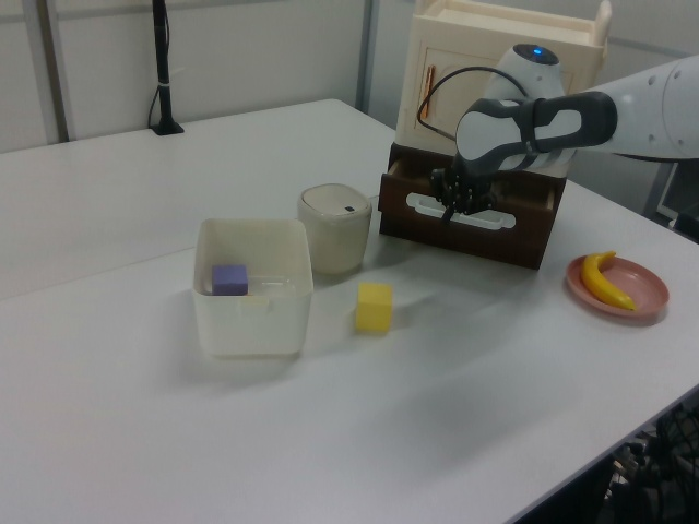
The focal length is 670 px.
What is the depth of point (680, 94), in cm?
68.0
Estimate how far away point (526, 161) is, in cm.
91.4
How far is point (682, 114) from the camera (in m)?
0.681
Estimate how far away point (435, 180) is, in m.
1.150
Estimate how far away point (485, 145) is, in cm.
88.1
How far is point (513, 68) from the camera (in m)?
0.941
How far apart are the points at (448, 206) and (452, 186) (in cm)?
5.2
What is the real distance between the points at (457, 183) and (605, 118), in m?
0.404
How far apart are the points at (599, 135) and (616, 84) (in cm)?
6.0
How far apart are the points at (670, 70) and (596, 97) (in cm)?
7.7
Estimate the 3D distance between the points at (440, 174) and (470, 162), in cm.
23.0
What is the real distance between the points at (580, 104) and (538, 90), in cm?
18.3
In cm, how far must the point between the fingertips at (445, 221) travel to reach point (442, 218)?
1.6
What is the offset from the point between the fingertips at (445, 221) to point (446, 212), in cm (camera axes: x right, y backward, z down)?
-0.2, 2.7, -1.4
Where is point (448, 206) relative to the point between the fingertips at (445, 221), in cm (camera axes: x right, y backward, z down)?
0.0, 4.1, -2.3
